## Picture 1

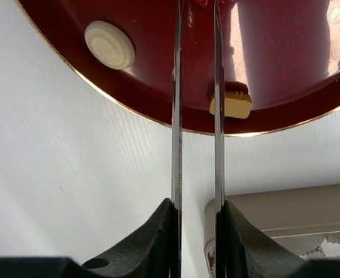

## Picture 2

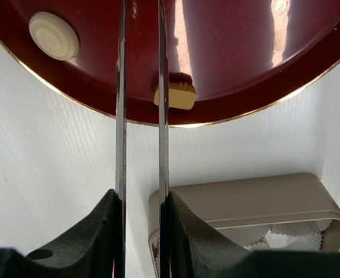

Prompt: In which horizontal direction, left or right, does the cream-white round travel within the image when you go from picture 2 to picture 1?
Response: right

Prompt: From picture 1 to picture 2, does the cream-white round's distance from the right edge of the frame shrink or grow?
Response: grow

